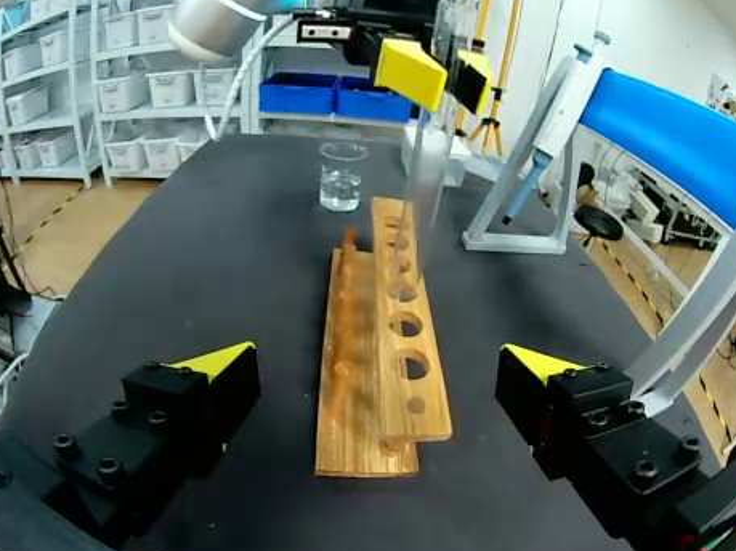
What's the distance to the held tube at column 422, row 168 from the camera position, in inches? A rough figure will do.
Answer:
7 in
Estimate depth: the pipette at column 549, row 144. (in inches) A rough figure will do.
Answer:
11 in
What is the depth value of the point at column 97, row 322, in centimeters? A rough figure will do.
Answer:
26 cm
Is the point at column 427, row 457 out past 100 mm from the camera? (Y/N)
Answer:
Y
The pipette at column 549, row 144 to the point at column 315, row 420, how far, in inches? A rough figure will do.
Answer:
13 in
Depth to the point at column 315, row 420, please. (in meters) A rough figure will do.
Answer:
0.24 m
